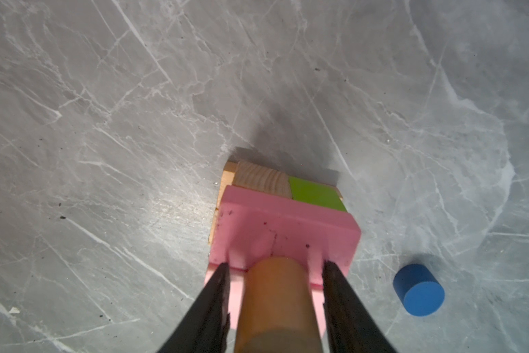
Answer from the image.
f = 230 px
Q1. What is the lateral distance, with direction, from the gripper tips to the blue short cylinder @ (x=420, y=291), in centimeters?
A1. right 10.2 cm

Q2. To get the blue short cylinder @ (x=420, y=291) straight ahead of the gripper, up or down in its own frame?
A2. down

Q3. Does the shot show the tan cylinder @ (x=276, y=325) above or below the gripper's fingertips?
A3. below

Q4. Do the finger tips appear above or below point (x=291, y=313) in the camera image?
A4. above

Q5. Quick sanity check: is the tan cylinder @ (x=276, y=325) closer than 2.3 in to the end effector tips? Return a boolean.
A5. true

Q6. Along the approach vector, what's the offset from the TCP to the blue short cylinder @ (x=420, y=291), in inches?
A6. 1.5 in

